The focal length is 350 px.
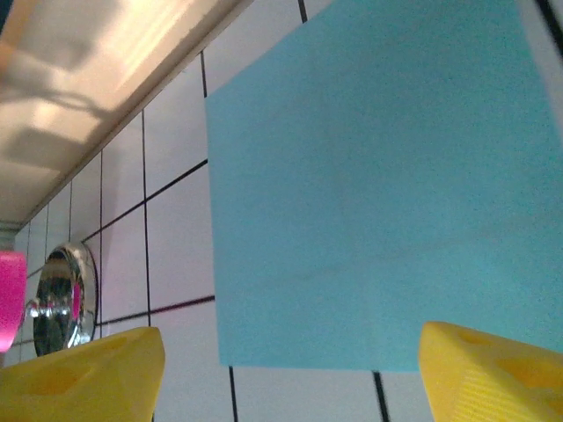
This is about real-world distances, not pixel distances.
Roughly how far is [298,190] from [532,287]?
0.116 meters

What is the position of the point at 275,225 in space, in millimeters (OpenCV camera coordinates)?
(-3, 6, 206)

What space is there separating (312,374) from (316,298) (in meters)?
0.038

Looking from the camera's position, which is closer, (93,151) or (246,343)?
(246,343)

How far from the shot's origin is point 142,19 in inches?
11.30

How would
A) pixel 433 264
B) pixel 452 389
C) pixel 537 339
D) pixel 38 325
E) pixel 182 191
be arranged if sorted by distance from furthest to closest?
pixel 38 325
pixel 182 191
pixel 433 264
pixel 537 339
pixel 452 389

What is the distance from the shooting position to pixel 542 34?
5.02 inches

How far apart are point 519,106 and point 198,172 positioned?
0.206 m

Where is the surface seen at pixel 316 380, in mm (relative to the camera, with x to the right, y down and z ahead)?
(18, 83, 174)

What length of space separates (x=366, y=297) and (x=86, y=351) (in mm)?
119

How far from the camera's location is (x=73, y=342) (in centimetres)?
35.0

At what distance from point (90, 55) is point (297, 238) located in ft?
0.906

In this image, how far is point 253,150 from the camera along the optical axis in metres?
0.227

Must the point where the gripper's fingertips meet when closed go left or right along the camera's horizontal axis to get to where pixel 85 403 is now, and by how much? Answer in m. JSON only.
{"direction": "left", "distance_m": 0.036}

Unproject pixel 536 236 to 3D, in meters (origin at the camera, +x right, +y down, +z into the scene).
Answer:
(0.090, 0.008, 0.121)

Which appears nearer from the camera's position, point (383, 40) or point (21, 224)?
point (383, 40)

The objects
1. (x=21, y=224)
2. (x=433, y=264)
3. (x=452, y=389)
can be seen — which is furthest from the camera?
(x=21, y=224)

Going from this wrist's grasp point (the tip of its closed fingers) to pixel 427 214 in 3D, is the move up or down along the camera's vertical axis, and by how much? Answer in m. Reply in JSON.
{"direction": "up", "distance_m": 0.034}

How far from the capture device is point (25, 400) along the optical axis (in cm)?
6.0

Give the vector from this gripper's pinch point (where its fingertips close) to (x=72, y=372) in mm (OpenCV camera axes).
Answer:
(-45, -2, -22)

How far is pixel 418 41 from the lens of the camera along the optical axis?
16.0 centimetres

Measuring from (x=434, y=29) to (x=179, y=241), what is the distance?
0.216 m

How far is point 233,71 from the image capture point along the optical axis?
25.3 centimetres

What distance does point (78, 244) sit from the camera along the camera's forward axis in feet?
1.331

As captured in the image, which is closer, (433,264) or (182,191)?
(433,264)

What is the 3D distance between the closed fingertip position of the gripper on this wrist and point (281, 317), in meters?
0.104

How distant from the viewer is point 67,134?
43.9cm
